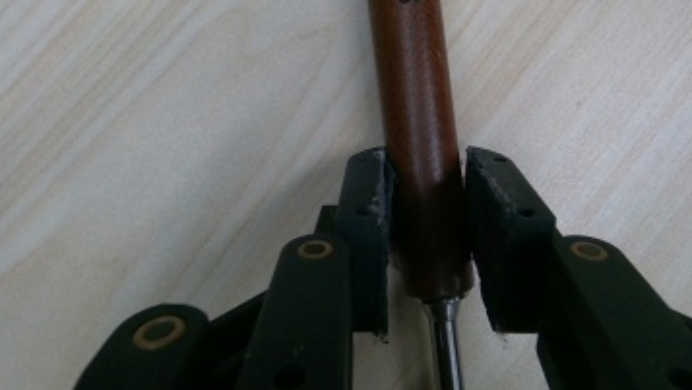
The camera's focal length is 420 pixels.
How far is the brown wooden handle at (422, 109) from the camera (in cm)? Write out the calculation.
Physical size ≈ 1.5 cm
Endpoints: (383, 114), (453, 106)
Apparent size = √((453 − 383)² + (114 − 106)²) = 70 px
Depth = focal length × physical size / apparent size = 420 × 1.5 / 70 = 9.0 cm
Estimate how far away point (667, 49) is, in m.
0.118
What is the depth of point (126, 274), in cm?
11.0
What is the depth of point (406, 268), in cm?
8.9
